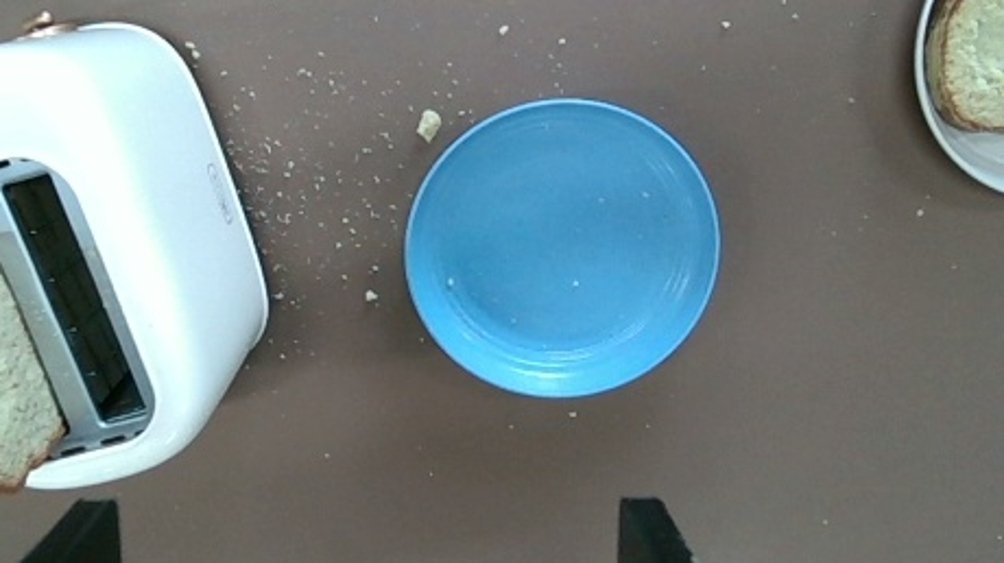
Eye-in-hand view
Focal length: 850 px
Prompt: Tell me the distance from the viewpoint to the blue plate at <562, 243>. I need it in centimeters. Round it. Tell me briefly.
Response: The distance from the camera to the blue plate at <562, 243> is 55 cm.

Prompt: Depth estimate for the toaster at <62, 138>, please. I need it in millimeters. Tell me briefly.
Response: From the viewpoint of this photo, the toaster at <62, 138> is 382 mm away.

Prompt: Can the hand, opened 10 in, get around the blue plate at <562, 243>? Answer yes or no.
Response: yes

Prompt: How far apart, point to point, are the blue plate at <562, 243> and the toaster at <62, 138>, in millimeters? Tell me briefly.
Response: The straight-line distance between the blue plate at <562, 243> and the toaster at <62, 138> is 309 mm.

